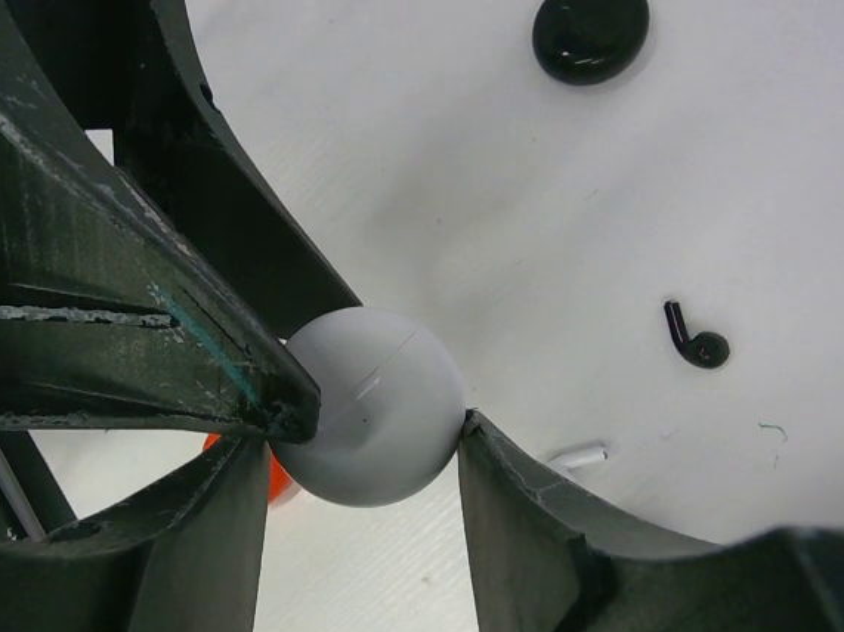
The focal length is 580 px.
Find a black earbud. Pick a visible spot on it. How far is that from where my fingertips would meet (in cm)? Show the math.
Where the fingertips would meet: pixel (366, 421), depth ≈ 14.9 cm
Black earbud: pixel (707, 350), depth ≈ 23.1 cm
Forward = object depth − fingertip depth = 23.1 − 14.9 = 8.2 cm
Right of the fingertips ≈ 13.6 cm
Down from the fingertips ≈ -1.9 cm
Total distance = √(forward² + right² + down²) = √(8.2² + 13.6² + (-1.9)²) = 16.0 cm
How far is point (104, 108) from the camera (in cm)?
15.3
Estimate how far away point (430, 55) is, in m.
0.292
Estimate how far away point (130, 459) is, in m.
0.328
